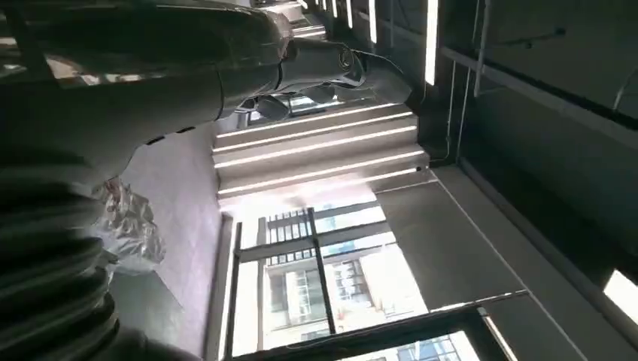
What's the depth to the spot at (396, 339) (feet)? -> ~7.7 feet
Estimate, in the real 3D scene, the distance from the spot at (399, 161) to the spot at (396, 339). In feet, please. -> ~5.9 feet
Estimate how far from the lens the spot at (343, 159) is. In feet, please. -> ~11.6 feet
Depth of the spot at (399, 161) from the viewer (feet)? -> ~11.4 feet
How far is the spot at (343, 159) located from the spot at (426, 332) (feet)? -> ~6.1 feet
